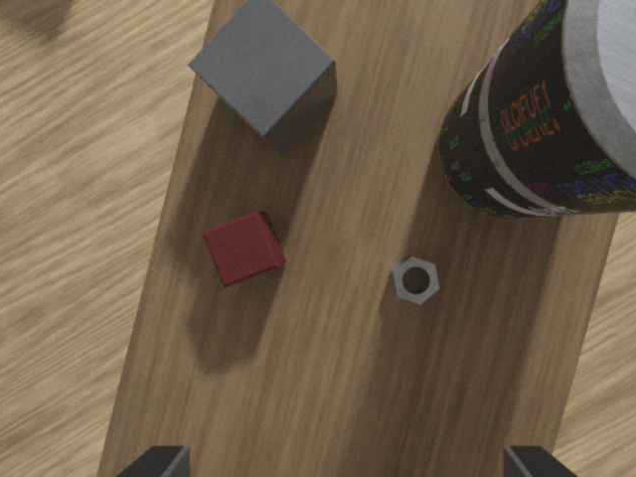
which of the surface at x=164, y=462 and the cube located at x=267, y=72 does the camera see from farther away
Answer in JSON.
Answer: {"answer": "cube located at x=267, y=72"}
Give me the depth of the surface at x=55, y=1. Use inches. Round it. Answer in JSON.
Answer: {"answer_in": 8}
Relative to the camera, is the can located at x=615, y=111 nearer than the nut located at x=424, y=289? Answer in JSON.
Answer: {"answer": true}
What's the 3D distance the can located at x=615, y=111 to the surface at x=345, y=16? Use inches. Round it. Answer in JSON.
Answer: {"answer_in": 6}
